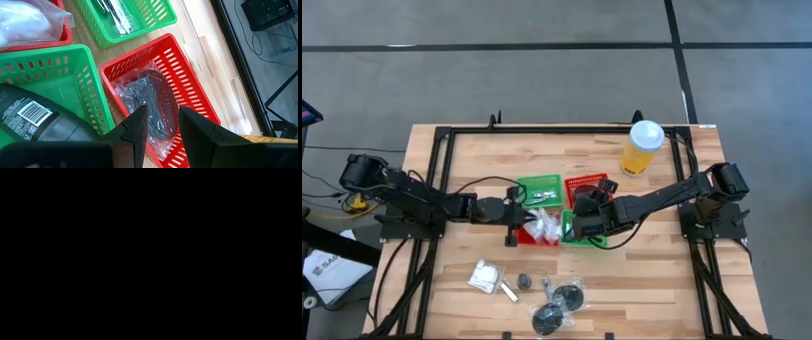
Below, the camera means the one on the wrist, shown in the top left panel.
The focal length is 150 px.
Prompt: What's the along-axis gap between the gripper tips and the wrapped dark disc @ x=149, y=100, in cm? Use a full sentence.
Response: In the gripper's forward direction, the gap from the tips to the wrapped dark disc @ x=149, y=100 measures 6.9cm.

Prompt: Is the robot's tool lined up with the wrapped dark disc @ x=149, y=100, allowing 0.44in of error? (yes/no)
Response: No.

